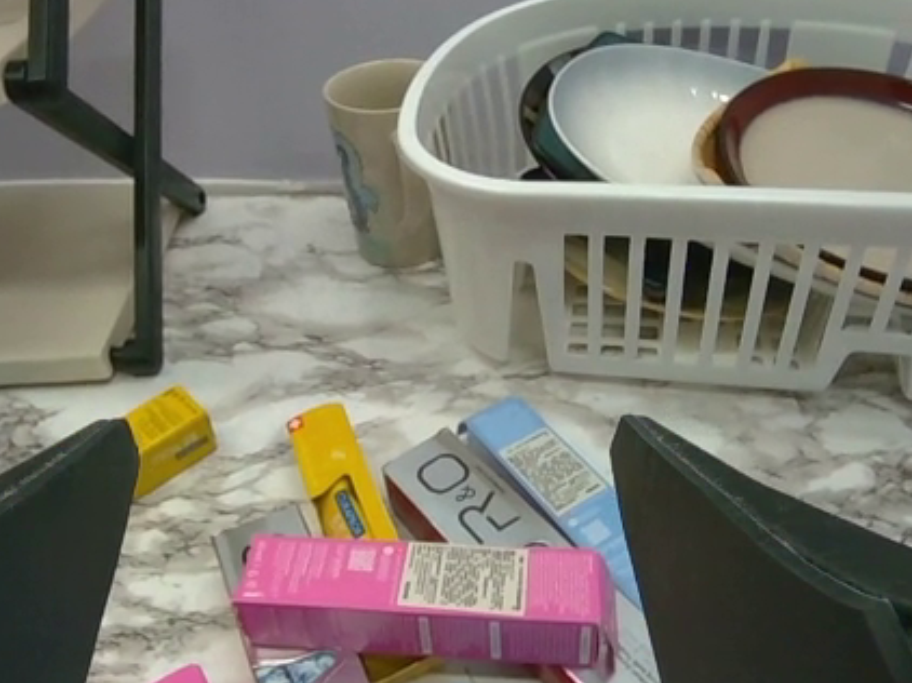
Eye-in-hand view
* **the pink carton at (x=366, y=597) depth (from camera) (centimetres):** 36.7
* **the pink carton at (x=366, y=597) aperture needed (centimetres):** 4.7
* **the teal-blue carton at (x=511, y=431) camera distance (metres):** 0.487
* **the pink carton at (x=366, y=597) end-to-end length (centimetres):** 16.2
